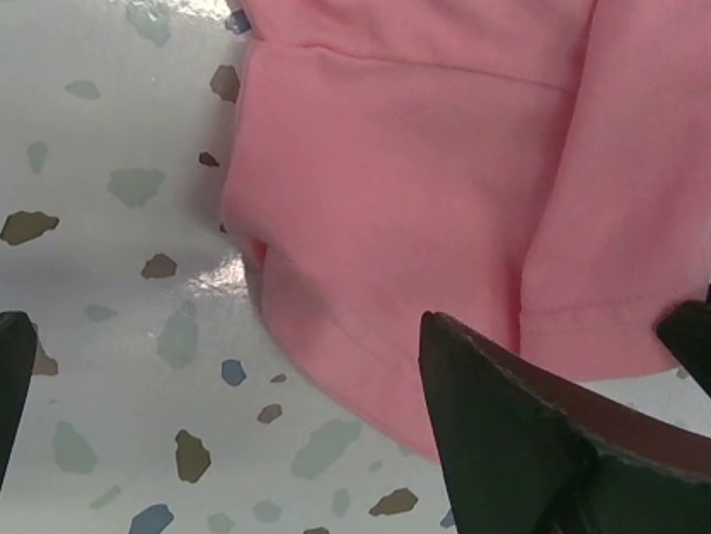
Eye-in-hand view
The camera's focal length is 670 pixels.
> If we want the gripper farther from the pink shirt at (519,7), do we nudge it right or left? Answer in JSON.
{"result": "left"}
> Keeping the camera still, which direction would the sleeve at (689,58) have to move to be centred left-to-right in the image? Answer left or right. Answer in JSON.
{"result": "left"}
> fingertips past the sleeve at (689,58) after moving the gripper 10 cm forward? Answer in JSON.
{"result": true}
